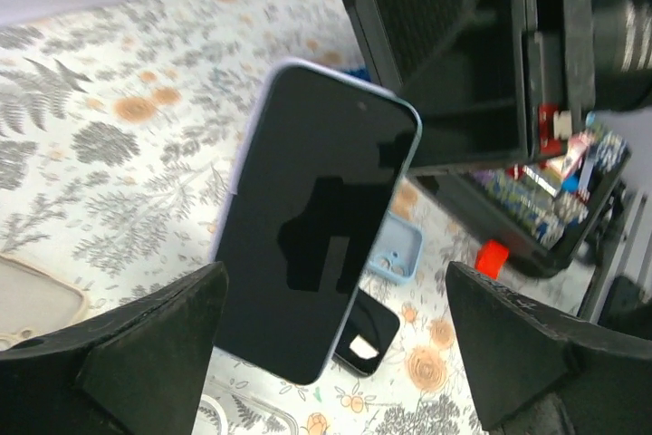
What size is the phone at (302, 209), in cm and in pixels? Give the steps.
Real size ≈ 14.9 cm
Opposite edges: (242, 358), (355, 79)
Apparent size = √((355 - 242)² + (358 - 79)²) = 301 px
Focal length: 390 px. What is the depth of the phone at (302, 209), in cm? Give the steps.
Distance from the camera = focal length × real size / apparent size = 390 × 14.9 / 301 = 19.3 cm
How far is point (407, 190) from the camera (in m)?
0.485
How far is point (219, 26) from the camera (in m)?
0.559
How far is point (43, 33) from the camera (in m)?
0.454
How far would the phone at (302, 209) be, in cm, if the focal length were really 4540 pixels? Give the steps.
Distance from the camera = focal length × real size / apparent size = 4540 × 14.9 / 301 = 224.7 cm
